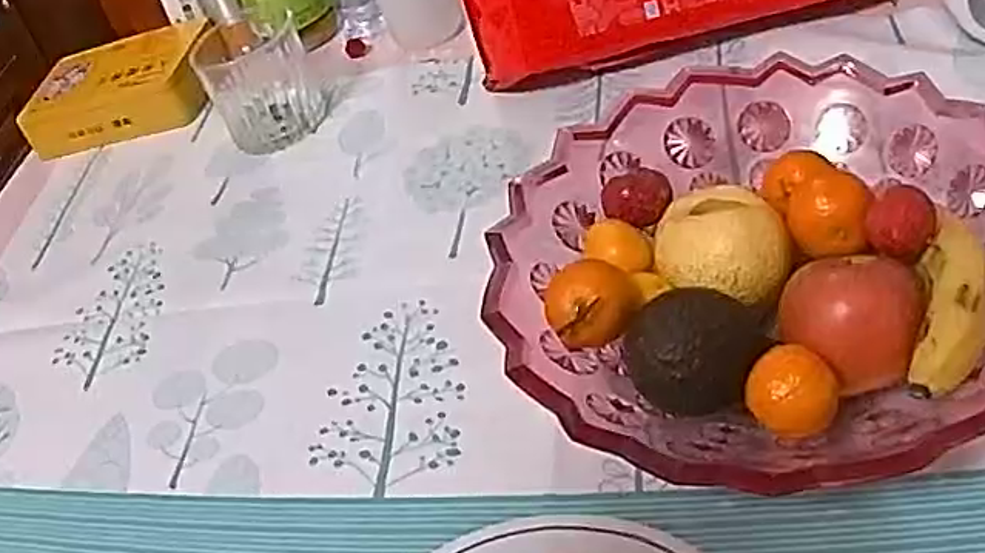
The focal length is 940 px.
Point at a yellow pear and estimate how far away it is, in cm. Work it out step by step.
Location: (725, 241)
Edges: (658, 228), (791, 258)
Size in pixels = sqrt((791 - 658)^2 + (258 - 228)^2) = 136 px
Real size ≈ 6.5 cm
Depth = focal length * real size / size in pixels = 940 * 6.5 / 136 = 44.9 cm
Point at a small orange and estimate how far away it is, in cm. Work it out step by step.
Location: (791, 387)
Edges: (758, 359), (826, 427)
Size in pixels = sqrt((826 - 758)^2 + (427 - 359)^2) = 96 px
Real size ≈ 4.1 cm
Depth = focal length * real size / size in pixels = 940 * 4.1 / 96 = 40.1 cm
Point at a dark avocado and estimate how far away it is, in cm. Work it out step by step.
Location: (691, 348)
Edges: (672, 415), (713, 291)
Size in pixels = sqrt((713 - 672)^2 + (415 - 291)^2) = 131 px
Real size ≈ 5.5 cm
Depth = focal length * real size / size in pixels = 940 * 5.5 / 131 = 39.5 cm
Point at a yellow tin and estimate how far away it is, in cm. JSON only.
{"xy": [111, 91], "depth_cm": 70.3}
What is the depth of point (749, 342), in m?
0.402
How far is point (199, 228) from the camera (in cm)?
62.0
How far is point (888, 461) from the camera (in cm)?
33.4
